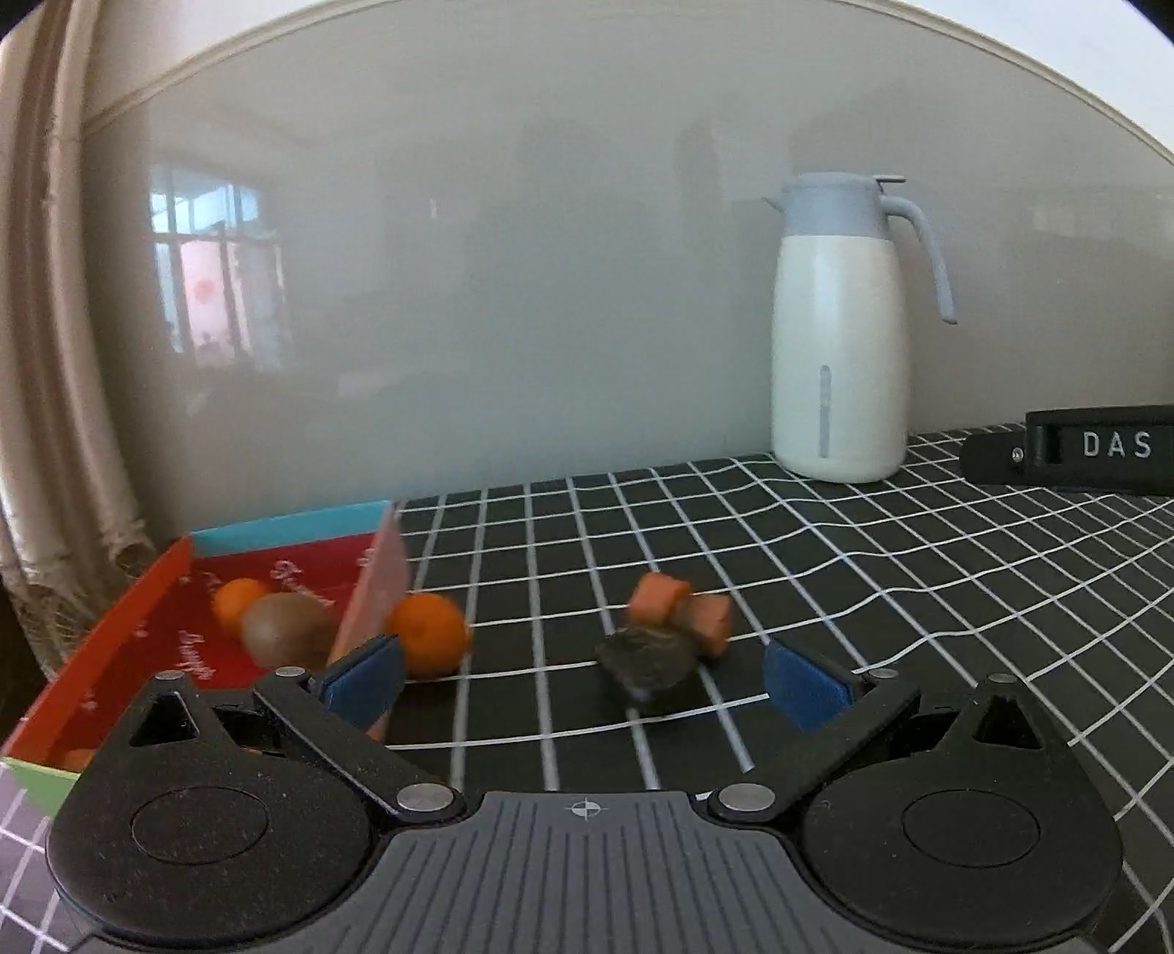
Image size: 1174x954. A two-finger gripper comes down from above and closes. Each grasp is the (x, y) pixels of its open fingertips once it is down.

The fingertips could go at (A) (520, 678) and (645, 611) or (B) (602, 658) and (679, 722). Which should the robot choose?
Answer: B

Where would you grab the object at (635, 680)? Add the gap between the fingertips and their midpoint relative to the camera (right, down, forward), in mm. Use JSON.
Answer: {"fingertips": [[575, 685], [718, 677]], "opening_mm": 67, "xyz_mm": [28, 81, 244]}

